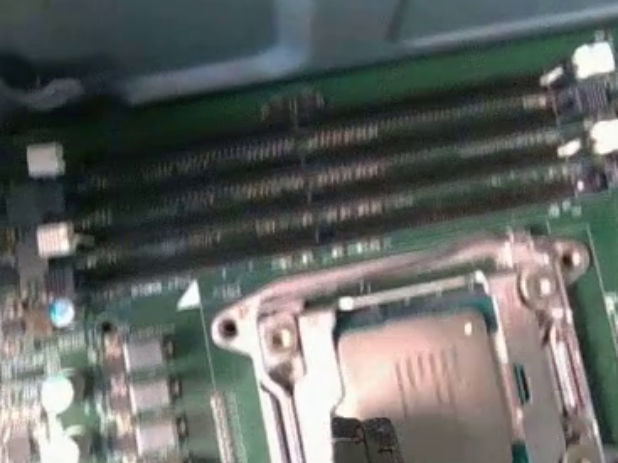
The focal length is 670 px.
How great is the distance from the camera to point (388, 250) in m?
0.18

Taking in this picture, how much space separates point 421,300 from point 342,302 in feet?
0.07

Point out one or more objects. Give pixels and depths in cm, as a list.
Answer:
- cpu cover (551, 344): 17.3 cm

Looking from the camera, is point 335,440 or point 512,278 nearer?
point 335,440

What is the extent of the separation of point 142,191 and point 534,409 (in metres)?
0.12

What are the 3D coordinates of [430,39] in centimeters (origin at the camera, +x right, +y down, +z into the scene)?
(3.3, -5.2, 17.7)

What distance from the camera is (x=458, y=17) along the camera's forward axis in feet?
0.54

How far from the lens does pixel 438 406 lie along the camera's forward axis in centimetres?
16.9

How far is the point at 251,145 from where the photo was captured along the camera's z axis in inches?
7.16

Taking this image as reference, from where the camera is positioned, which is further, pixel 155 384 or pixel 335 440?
pixel 155 384

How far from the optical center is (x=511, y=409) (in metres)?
0.17

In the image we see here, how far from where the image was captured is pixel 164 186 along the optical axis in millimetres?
181

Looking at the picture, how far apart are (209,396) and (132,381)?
2.0 cm

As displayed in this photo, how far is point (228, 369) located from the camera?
0.18m

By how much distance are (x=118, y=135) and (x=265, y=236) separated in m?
0.05

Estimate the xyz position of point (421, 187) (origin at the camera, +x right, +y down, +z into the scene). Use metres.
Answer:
(0.031, -0.012, 0.180)

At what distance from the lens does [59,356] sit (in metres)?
0.18
